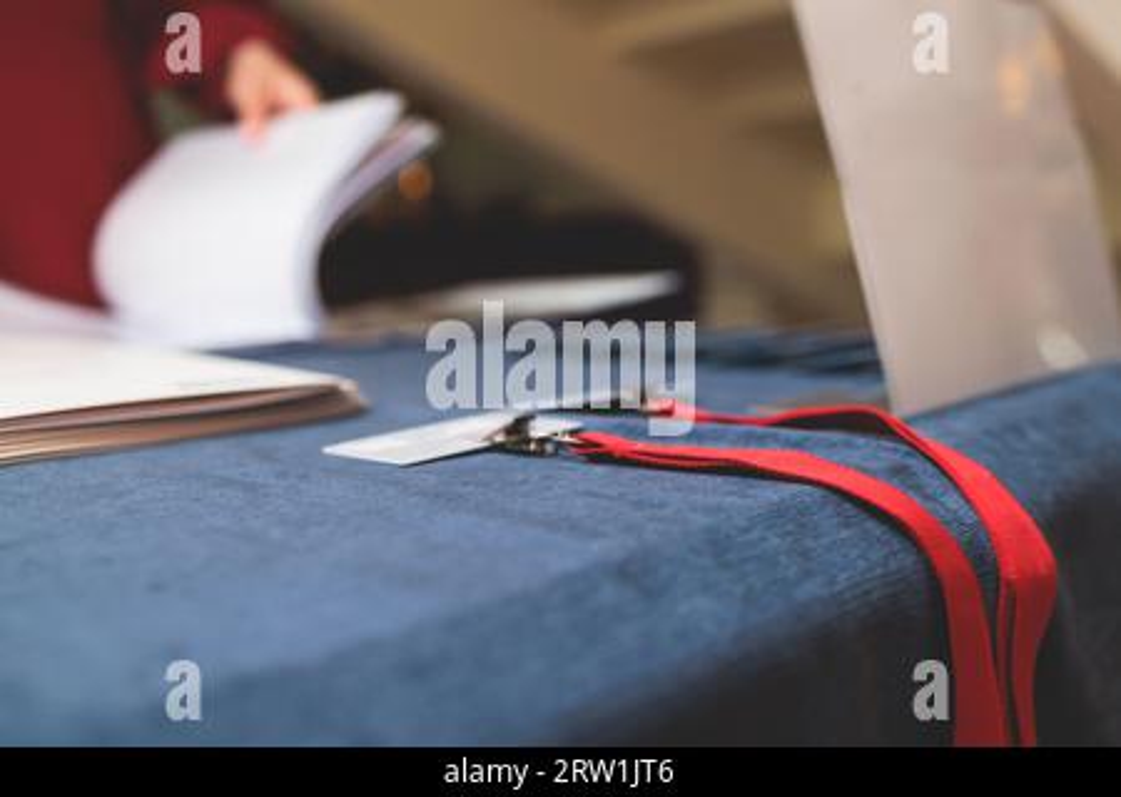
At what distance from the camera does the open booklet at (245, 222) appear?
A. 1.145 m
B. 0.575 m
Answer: A. 1.145 m
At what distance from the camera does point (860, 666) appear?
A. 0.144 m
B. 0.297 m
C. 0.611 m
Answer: C. 0.611 m
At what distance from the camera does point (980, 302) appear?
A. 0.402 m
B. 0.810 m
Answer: B. 0.810 m
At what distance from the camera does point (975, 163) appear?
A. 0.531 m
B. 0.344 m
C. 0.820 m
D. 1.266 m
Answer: C. 0.820 m
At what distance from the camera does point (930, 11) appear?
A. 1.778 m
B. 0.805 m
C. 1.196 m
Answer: B. 0.805 m
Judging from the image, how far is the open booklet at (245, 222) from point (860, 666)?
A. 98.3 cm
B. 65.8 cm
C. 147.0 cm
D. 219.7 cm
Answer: B. 65.8 cm
